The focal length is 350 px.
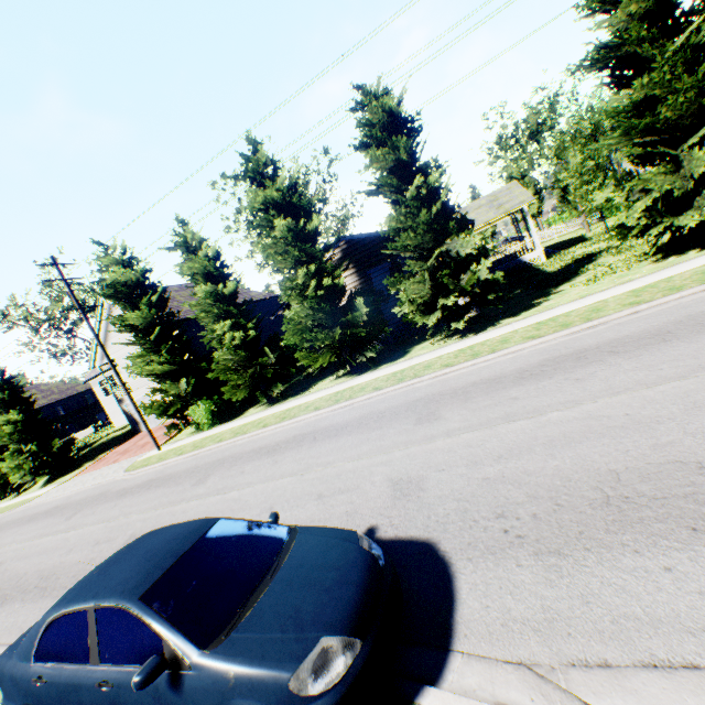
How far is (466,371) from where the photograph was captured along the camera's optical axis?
421 inches

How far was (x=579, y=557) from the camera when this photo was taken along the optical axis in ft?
11.9

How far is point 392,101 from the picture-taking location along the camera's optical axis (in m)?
13.3

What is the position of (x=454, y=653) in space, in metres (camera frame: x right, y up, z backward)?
(0.95, -2.79, -3.27)

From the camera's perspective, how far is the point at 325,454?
9.27 metres

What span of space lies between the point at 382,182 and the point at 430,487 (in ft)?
41.3

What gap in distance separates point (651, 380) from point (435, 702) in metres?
5.95

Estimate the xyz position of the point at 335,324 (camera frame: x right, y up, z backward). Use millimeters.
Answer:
(-845, 1391, -17453)

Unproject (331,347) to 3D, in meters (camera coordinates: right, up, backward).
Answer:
(-0.97, 0.22, -15.88)

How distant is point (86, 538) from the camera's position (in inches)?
445

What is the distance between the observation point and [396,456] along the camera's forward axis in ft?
24.5

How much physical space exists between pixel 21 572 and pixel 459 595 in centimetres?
1405

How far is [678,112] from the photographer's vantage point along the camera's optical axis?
10.7m

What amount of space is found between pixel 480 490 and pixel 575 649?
239 cm

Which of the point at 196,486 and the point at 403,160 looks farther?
the point at 403,160

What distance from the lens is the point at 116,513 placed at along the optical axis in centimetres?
1244

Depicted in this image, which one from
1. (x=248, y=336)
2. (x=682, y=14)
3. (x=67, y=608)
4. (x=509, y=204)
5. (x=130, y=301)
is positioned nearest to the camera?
(x=67, y=608)

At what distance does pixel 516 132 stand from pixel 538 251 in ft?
144

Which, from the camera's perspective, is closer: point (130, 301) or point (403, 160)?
point (403, 160)

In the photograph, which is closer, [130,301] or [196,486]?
[196,486]

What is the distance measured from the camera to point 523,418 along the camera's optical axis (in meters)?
6.68

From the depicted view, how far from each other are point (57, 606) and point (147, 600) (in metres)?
1.40

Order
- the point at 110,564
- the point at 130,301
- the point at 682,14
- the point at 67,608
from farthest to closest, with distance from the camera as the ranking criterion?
the point at 130,301, the point at 682,14, the point at 110,564, the point at 67,608
